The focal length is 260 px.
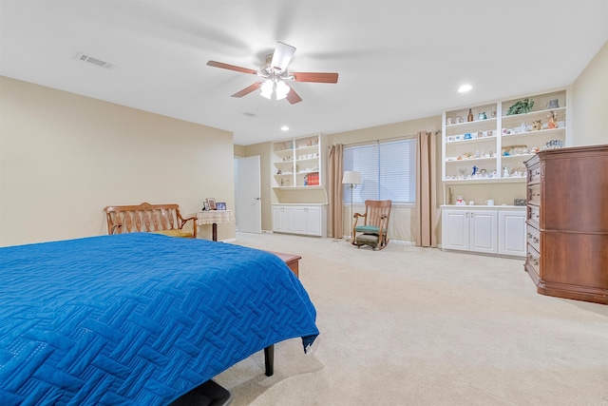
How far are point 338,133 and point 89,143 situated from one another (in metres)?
4.80

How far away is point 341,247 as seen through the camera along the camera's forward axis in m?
5.22

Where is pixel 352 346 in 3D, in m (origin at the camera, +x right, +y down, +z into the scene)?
(0.34, 0.98, 1.81)

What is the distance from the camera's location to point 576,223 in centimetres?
255

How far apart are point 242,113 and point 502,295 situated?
452 cm

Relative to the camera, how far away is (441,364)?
1.61 m

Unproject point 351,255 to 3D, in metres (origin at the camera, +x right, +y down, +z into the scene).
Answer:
(0.83, 0.90, 4.55)

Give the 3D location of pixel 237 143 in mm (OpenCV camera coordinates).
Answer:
(-1857, -1683, 7410)

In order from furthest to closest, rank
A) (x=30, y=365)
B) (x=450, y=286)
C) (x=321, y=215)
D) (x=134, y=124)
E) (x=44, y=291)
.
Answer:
(x=321, y=215) > (x=134, y=124) > (x=450, y=286) > (x=44, y=291) > (x=30, y=365)

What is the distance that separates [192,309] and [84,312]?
1.11ft

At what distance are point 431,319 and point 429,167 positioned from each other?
11.7 feet

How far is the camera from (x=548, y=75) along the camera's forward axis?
339 cm

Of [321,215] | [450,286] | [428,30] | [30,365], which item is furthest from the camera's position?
[321,215]

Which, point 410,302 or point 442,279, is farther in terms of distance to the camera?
point 442,279

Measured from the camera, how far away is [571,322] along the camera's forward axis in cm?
211

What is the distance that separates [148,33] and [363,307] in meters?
3.18

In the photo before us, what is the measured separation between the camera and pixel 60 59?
9.28 ft

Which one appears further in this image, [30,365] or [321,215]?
[321,215]

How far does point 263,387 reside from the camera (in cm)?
144

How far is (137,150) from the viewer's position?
442 cm

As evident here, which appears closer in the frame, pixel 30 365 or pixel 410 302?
pixel 30 365

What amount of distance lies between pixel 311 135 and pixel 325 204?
1759mm

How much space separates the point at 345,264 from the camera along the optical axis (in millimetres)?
3924
